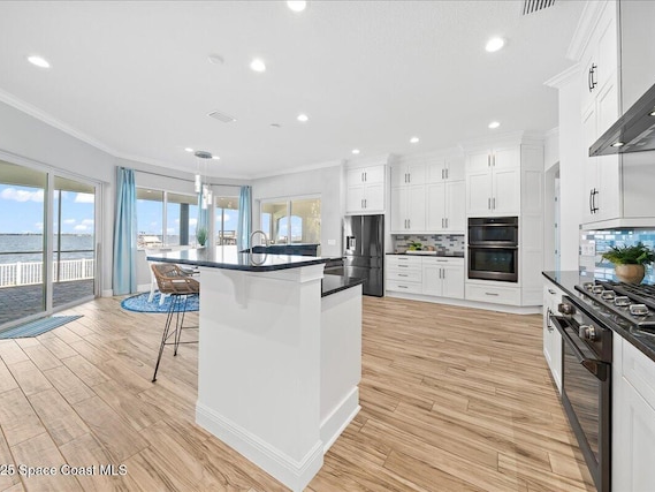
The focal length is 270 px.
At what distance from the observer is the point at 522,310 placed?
4.09 metres

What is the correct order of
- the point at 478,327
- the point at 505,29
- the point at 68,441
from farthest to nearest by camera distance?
1. the point at 478,327
2. the point at 505,29
3. the point at 68,441

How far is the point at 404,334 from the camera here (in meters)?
3.26

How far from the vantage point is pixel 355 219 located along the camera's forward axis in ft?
18.6

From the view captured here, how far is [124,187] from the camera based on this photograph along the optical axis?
554cm

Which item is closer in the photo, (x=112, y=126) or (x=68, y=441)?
(x=68, y=441)

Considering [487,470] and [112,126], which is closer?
[487,470]

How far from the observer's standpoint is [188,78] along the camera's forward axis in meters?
2.81

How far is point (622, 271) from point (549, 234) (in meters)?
2.82

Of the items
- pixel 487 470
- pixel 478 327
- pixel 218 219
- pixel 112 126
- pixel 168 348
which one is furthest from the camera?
pixel 218 219

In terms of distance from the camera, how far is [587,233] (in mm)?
2473

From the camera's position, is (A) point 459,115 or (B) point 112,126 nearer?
(A) point 459,115

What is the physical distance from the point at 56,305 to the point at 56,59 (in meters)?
3.64

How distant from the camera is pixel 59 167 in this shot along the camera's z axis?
4205 millimetres

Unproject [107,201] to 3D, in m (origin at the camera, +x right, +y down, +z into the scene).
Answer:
(-4.19, -0.86, 5.39)

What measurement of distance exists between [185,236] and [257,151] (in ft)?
9.92

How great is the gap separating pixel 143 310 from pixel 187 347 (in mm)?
1939

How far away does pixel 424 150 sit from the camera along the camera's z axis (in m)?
5.00

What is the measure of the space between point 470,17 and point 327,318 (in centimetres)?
235

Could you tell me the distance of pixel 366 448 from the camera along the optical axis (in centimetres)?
149

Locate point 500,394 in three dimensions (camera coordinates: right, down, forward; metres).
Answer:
(1.31, 1.12, 1.97)

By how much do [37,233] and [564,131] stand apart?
667 centimetres

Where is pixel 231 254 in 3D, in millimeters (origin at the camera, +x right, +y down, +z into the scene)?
(-659, 58, 1917)
